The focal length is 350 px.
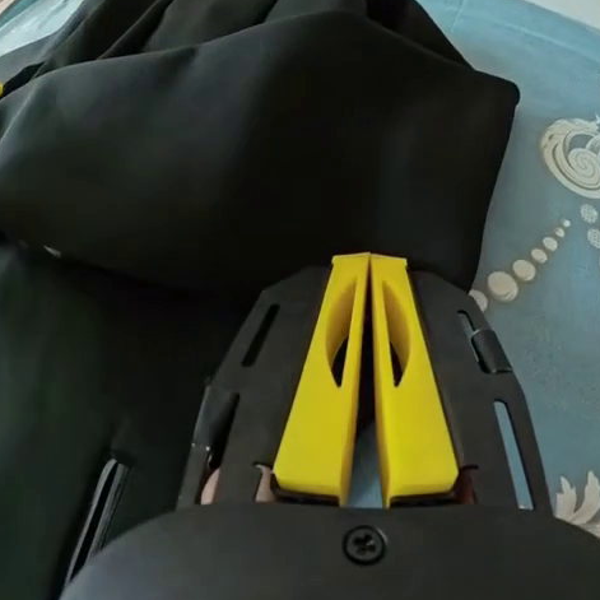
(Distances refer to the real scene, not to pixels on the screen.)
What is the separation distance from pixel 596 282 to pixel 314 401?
8.24 inches

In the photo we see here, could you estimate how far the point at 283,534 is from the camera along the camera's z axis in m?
0.049

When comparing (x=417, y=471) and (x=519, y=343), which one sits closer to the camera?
(x=417, y=471)

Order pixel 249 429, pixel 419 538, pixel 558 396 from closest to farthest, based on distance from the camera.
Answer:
1. pixel 419 538
2. pixel 249 429
3. pixel 558 396

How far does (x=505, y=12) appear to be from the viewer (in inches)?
11.49

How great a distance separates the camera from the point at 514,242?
0.192 metres

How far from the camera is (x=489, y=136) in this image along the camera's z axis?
18.7cm

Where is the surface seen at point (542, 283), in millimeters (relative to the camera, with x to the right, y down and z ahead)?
(143, -8, 179)

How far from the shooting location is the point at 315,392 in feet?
0.250

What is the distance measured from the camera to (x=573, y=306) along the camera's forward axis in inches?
6.70

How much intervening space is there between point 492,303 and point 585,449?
9.8cm

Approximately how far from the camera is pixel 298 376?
0.264ft

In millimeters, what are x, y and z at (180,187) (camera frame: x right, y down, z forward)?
(-58, -51, 161)

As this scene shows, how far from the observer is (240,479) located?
0.063 m

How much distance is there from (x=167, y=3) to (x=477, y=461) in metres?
0.429

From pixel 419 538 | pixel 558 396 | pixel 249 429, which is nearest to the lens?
pixel 419 538

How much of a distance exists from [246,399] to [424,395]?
1.52 inches

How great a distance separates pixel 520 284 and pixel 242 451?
18.4 cm

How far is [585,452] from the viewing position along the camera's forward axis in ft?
0.453

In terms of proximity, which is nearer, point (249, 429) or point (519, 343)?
point (249, 429)

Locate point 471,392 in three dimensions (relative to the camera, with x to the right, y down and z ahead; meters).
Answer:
(0.037, 0.021, 0.070)

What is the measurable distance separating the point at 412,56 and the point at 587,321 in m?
0.202
